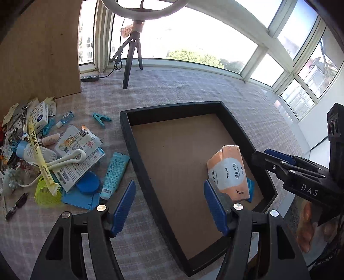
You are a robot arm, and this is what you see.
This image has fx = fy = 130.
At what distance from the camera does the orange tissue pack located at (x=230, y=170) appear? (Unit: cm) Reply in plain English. Depth: 22.6 cm.
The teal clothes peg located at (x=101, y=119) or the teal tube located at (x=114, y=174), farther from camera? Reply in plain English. The teal clothes peg is the more distant one.
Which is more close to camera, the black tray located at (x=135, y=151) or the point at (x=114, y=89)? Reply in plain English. Going with the black tray located at (x=135, y=151).
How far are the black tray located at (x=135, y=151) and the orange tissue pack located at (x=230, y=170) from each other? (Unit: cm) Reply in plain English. Around 17.6 cm.
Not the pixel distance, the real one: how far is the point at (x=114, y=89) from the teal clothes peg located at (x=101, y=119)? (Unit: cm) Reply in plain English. Somewhere around 13.6 cm.
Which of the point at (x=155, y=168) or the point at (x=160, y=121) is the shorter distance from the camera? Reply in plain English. That would be the point at (x=155, y=168).
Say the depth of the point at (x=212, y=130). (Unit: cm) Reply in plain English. Approximately 37.8 cm.
